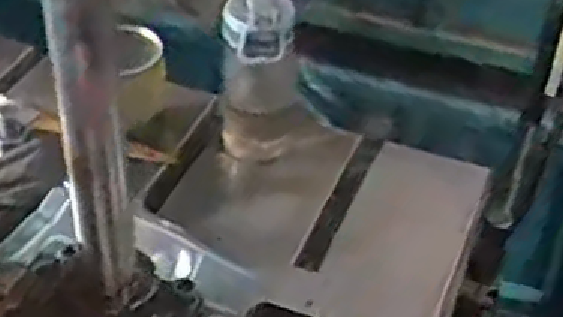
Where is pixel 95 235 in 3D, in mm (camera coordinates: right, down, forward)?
(-102, 42, 522)

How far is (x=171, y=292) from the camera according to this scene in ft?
1.84

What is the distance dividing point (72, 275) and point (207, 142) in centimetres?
46.9

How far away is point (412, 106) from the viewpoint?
1.98 m

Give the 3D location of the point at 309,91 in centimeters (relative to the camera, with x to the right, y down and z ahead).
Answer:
(5.7, -13.6, 199.5)

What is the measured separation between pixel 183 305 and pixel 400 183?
42.9 centimetres

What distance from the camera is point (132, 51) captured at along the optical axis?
3.165ft

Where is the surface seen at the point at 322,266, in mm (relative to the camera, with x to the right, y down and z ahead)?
(37, 97, 858)

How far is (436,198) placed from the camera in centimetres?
95.9

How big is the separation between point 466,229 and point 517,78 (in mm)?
994

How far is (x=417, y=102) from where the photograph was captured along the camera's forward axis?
1956mm

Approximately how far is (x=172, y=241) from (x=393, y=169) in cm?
26.7

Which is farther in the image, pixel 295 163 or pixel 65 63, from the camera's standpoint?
pixel 295 163

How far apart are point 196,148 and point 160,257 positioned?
0.787 feet

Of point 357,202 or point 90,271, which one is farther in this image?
point 357,202

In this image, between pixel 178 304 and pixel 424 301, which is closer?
pixel 178 304

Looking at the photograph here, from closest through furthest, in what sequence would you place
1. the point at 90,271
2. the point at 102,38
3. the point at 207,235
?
the point at 90,271 < the point at 207,235 < the point at 102,38

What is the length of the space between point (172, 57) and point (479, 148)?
71.9 cm

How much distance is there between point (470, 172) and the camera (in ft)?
3.21

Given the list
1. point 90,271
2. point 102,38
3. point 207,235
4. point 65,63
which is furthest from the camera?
point 102,38

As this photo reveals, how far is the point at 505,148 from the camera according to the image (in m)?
2.07

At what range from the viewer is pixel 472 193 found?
0.97 meters

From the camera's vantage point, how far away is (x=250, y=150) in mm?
987
